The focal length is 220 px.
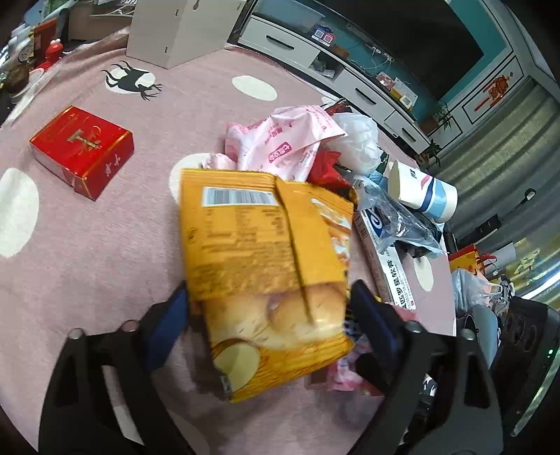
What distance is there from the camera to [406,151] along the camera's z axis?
6.306 ft

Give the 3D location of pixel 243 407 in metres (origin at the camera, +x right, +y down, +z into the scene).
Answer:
(-0.019, 0.119, 0.102)

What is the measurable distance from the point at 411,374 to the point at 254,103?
30.4cm

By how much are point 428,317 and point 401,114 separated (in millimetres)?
2013

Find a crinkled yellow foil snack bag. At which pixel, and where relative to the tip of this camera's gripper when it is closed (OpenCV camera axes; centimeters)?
(258, 266), offset (-0.5, -1.7, -4.1)

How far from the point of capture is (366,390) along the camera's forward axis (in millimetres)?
106

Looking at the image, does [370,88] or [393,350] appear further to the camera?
[370,88]

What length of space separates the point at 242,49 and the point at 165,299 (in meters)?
0.459

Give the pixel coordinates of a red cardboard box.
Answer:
(82, 150)

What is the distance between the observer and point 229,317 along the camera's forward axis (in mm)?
77

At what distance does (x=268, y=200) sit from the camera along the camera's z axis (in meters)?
0.112

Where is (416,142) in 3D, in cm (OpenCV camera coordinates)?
(150.8, -85.9, 174.3)

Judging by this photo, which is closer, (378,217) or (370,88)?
(378,217)

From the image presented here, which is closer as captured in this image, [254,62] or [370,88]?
[254,62]

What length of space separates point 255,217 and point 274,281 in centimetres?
3.4

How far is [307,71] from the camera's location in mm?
1409

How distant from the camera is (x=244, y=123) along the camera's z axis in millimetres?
224

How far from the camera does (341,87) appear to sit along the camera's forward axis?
1477mm

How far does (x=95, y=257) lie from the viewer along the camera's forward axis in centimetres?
10.3
